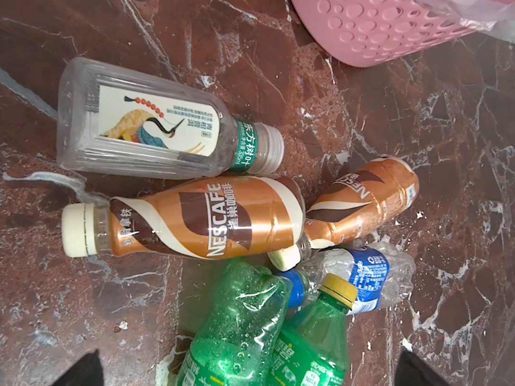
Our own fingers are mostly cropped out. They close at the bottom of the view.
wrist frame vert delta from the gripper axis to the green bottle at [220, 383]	Down: 4.6 inches.
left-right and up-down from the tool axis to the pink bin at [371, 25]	Right: 4.6 inches and up: 3.3 inches.
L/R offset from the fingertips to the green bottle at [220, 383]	Left: 0.7 inches.
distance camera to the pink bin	11.4 inches.
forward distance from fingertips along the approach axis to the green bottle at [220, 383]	3.0 inches.
